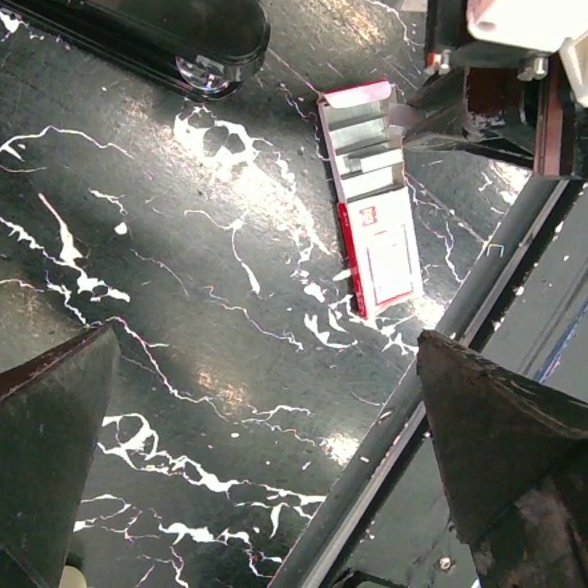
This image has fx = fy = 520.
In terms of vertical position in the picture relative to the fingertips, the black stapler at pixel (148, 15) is further up.
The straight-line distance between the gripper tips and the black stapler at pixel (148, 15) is 11.8 centimetres.
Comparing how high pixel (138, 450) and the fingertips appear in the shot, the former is lower.
